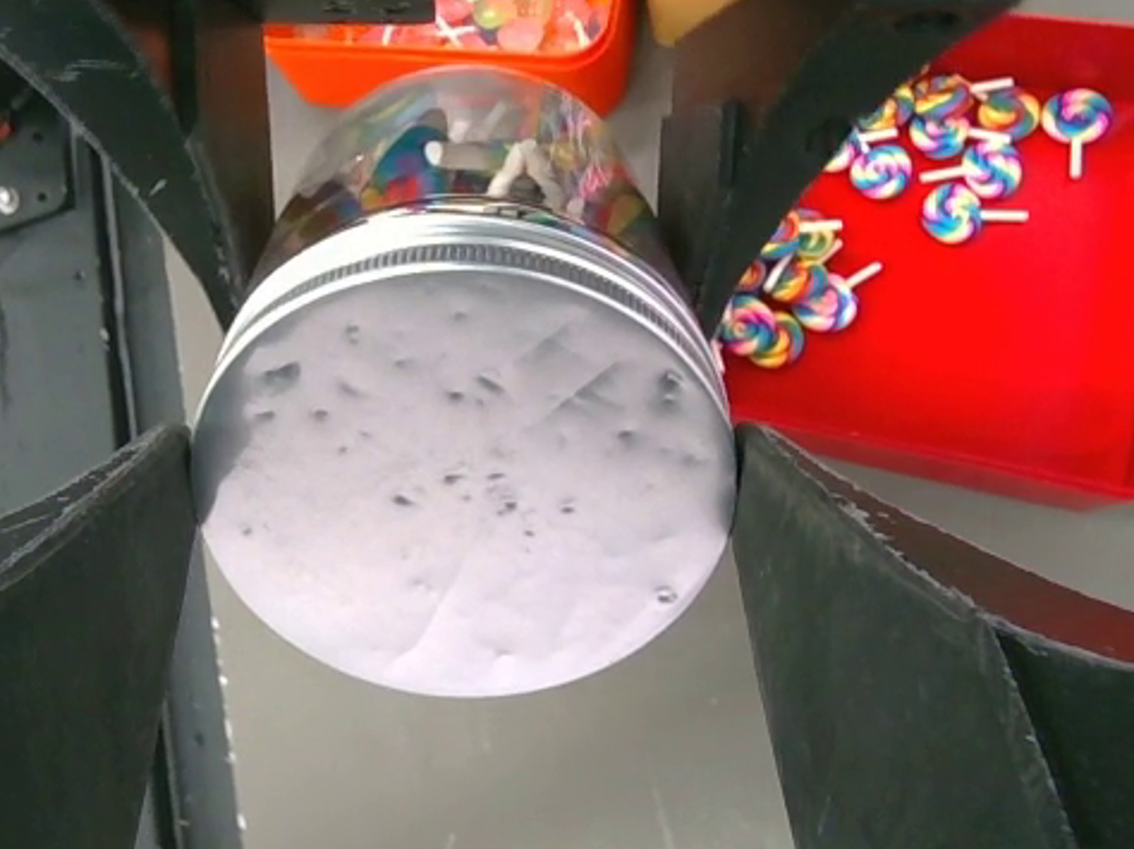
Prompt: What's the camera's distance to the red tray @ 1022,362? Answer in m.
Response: About 0.391 m.

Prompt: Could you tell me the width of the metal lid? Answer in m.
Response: About 0.079 m.

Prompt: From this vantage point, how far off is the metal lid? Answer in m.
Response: About 0.136 m.

